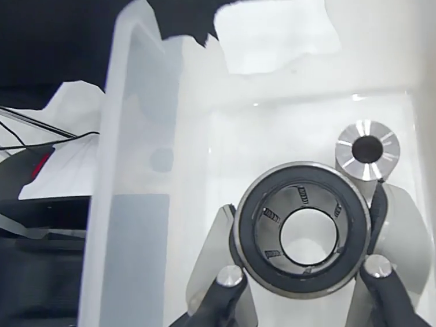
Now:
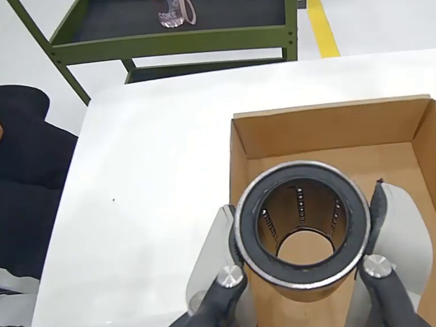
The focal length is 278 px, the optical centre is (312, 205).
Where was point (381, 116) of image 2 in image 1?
out of view
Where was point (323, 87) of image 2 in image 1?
out of view
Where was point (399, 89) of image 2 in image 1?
out of view
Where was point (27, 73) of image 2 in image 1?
out of view
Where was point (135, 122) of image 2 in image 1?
out of view
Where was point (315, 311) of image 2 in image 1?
out of view
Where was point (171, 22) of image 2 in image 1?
out of view
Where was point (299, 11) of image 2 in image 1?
out of view
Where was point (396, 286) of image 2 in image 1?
on the gripper
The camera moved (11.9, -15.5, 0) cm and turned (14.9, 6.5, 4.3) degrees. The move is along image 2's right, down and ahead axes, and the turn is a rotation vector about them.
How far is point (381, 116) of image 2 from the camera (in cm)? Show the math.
Match in image 1: out of view, so can't triangulate
Estimated depth ≈ 29.4 cm
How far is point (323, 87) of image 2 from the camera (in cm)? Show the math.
Match in image 1: out of view, so can't triangulate
Estimated depth ≈ 38.3 cm
